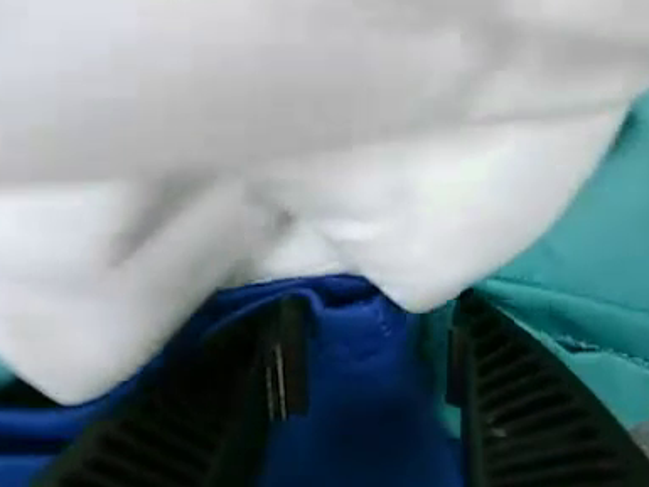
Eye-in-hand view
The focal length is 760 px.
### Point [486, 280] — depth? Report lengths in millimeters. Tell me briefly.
The camera sees point [486, 280] at a depth of 130 millimeters.

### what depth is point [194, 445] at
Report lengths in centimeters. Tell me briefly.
The camera sees point [194, 445] at a depth of 9.8 centimeters.

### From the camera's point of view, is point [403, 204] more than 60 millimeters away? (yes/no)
yes

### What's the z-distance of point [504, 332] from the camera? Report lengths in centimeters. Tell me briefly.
Along the camera's viewing axis, point [504, 332] is 11.6 centimeters out.

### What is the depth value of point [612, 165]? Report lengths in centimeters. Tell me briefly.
In camera coordinates, point [612, 165] has a depth of 12.3 centimeters.

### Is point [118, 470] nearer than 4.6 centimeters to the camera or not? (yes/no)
no

